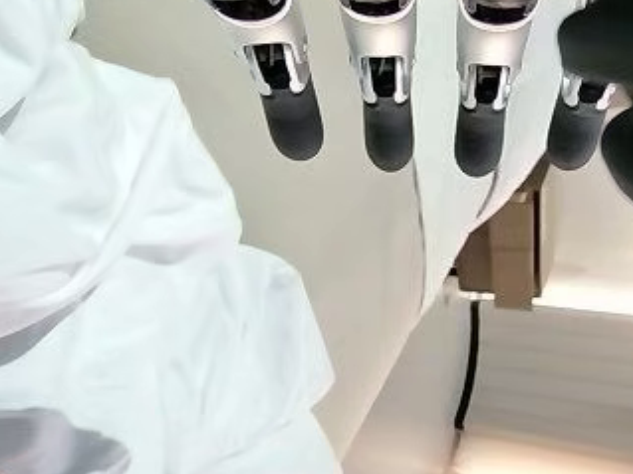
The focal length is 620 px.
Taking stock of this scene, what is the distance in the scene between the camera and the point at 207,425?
36.7 centimetres

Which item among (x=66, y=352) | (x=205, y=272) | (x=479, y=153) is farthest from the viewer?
(x=205, y=272)

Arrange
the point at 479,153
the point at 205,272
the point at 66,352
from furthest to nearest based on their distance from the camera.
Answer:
the point at 205,272 > the point at 66,352 > the point at 479,153

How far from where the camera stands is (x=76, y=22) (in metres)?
0.30

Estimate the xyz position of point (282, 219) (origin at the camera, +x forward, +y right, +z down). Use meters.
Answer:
(0.438, -0.021, -0.012)

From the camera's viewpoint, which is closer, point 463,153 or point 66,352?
point 463,153

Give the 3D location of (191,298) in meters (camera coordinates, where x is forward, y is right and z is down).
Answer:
(0.357, -0.067, 0.035)

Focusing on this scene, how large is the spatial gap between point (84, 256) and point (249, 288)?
158 millimetres

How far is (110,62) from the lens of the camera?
321 mm

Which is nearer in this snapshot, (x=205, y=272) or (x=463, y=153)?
(x=463, y=153)

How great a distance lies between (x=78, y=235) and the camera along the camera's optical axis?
0.813 ft

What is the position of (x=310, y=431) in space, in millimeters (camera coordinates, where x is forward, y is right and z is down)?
(471, -4, 150)

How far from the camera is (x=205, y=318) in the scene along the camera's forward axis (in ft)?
1.21

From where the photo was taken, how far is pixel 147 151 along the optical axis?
29.8cm

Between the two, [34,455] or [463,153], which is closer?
[463,153]

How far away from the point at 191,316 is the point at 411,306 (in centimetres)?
38.9

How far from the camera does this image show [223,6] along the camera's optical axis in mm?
122

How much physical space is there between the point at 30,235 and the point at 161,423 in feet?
0.46

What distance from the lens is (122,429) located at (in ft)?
0.99

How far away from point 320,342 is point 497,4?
350mm

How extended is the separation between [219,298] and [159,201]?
0.08 meters

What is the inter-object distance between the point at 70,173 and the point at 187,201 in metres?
0.09

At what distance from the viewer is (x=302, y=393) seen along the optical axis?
436 mm
